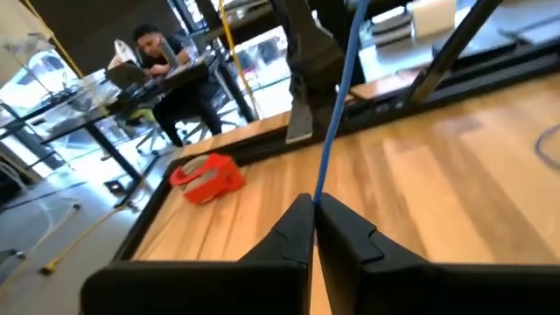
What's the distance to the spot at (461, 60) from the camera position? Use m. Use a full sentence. Along the camera's viewing axis, the spot at (461, 60) is 0.48 m out.
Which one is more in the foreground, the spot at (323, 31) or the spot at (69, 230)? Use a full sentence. Checking the spot at (323, 31) against the spot at (69, 230), the one with less depth is the spot at (323, 31).
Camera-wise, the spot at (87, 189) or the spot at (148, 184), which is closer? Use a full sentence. Of the spot at (87, 189) and the spot at (148, 184), the lower depth value goes to the spot at (148, 184).
